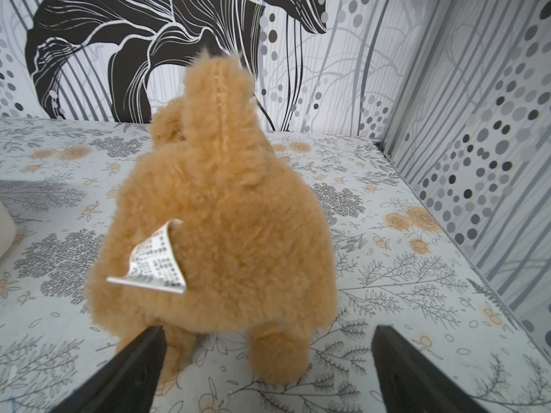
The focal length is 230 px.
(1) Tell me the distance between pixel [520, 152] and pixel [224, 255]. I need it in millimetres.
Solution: Around 364 mm.
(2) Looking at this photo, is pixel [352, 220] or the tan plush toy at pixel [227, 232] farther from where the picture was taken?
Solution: The more distant is pixel [352, 220].
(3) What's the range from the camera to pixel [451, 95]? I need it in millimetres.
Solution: 368 mm or so.
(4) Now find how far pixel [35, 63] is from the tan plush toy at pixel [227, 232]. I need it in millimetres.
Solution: It's about 548 mm.
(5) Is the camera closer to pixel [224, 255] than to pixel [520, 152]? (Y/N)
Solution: Y
